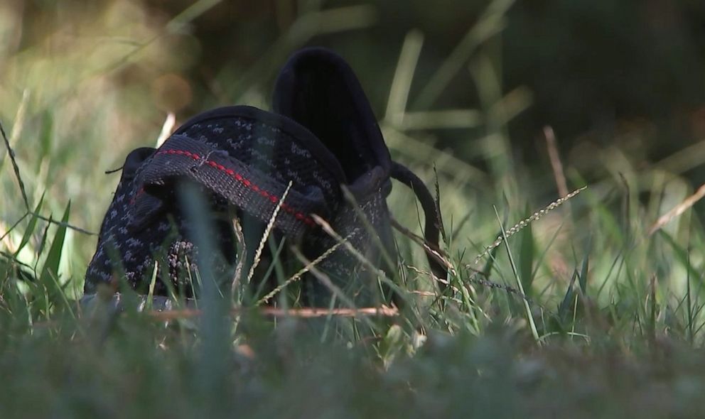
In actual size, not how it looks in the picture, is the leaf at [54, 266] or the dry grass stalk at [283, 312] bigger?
dry grass stalk

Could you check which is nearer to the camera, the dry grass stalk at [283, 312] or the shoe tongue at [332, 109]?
dry grass stalk

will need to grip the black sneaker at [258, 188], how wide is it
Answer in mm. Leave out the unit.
103

